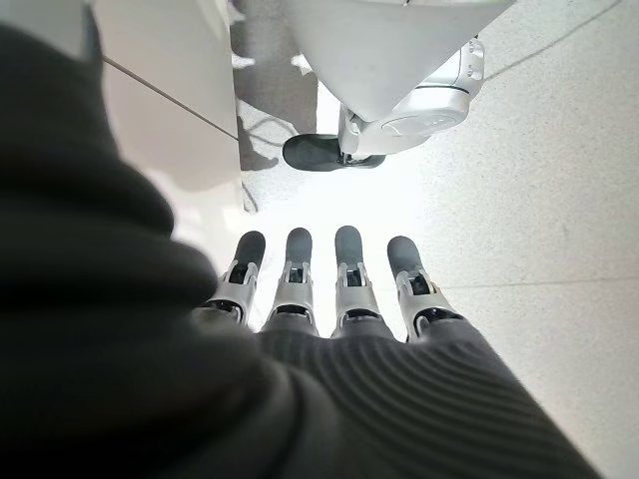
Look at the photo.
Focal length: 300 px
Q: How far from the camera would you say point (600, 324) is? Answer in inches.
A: 22.2
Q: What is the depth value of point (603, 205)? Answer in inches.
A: 20.9
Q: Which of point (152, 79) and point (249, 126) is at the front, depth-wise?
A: point (152, 79)
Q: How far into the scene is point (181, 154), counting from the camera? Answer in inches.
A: 10.3
